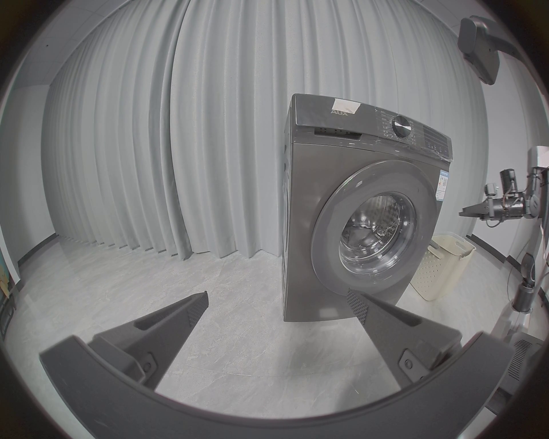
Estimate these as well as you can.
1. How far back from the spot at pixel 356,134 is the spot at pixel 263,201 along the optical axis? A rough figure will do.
Approximately 0.64 m.
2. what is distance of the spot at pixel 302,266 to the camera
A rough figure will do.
Estimated at 0.46 m.
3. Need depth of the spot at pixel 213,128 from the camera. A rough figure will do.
Somewhere near 0.74 m.
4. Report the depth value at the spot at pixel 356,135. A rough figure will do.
0.30 m from the camera.
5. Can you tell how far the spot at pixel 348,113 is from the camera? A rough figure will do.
The camera is 0.28 m from the spot at pixel 348,113.
